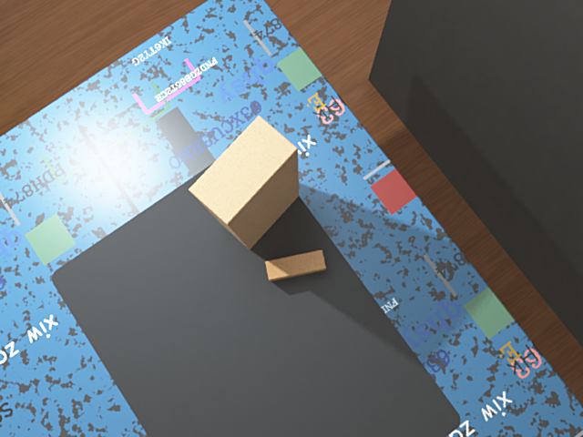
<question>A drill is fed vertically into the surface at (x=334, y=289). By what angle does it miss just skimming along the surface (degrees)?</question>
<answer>roughly 90 deg</answer>
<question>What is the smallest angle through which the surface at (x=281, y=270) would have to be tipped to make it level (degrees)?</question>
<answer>roughly 0 deg</answer>
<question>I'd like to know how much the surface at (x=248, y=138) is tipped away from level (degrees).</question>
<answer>roughly 0 deg</answer>
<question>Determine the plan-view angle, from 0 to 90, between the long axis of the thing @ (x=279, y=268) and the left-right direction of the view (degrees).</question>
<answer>roughly 12 deg</answer>
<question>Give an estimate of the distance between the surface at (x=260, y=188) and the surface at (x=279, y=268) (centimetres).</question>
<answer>roughly 17.3 centimetres</answer>
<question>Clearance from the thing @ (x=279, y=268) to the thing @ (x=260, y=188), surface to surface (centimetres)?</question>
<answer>roughly 2.7 centimetres</answer>
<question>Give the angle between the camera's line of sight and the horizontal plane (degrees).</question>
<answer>roughly 80 deg</answer>
